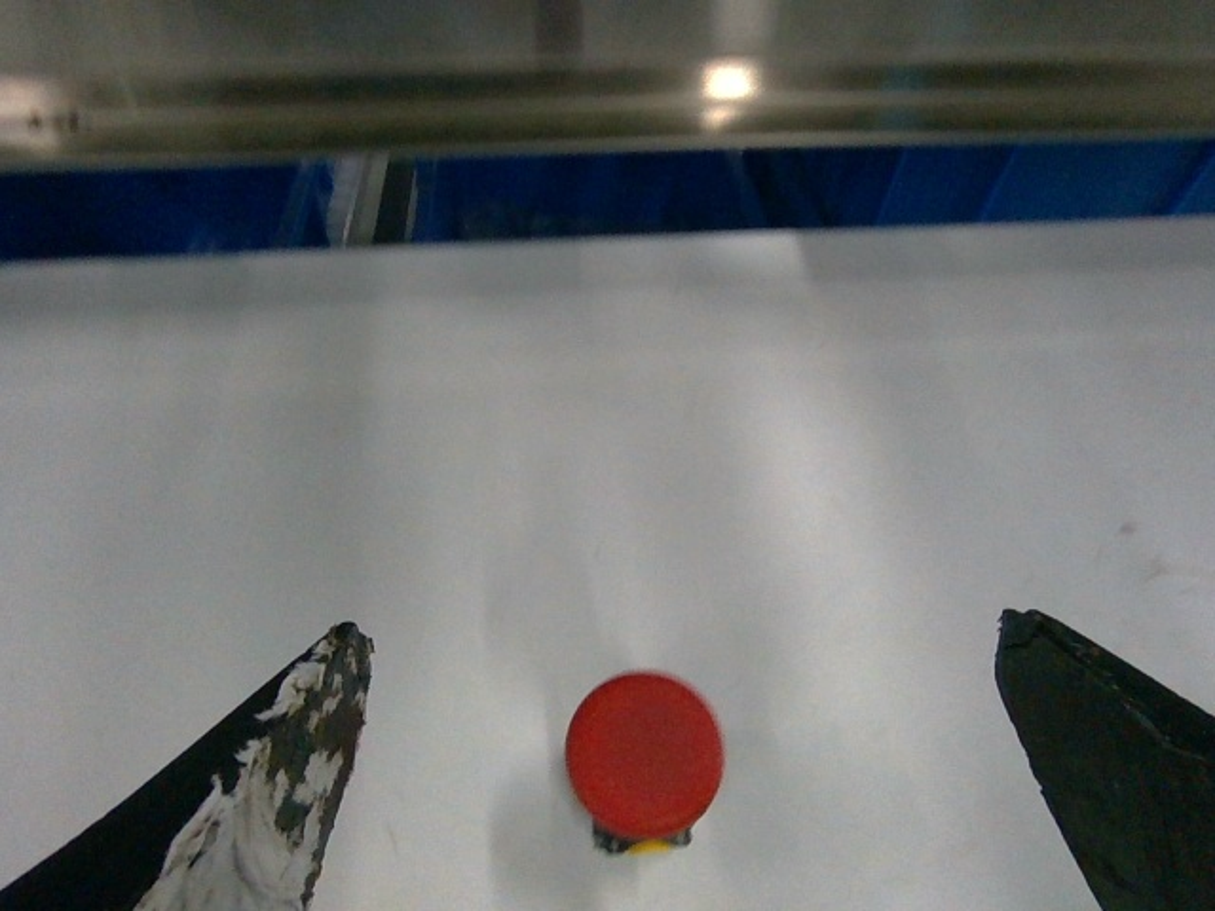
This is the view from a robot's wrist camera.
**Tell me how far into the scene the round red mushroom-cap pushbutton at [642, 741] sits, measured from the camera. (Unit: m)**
0.180 metres

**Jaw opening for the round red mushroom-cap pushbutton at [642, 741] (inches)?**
1.4 inches

